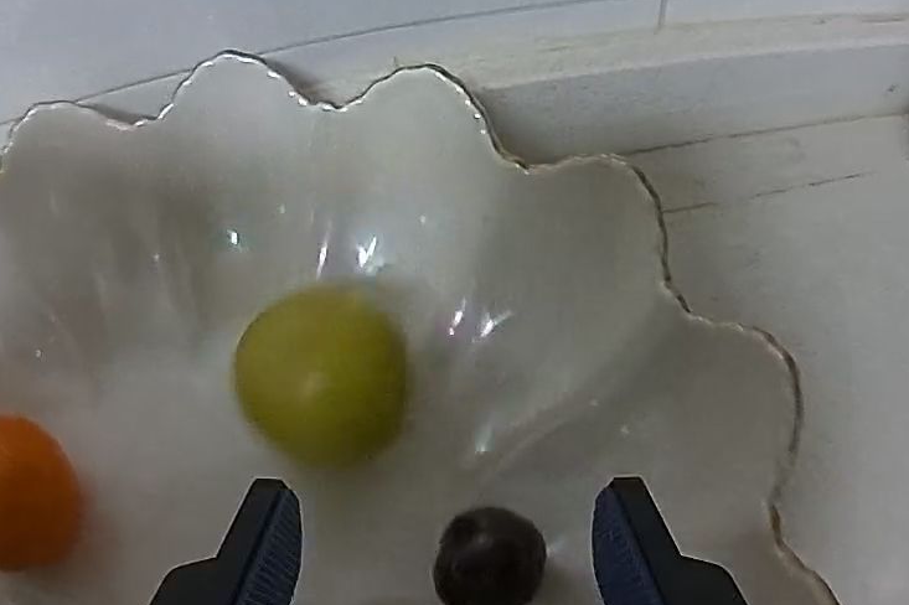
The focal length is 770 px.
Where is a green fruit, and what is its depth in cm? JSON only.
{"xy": [321, 366], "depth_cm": 19.5}
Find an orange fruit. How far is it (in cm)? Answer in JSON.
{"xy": [11, 500], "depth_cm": 17.9}
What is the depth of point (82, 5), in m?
0.202
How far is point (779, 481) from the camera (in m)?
0.150
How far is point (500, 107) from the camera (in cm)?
25.4
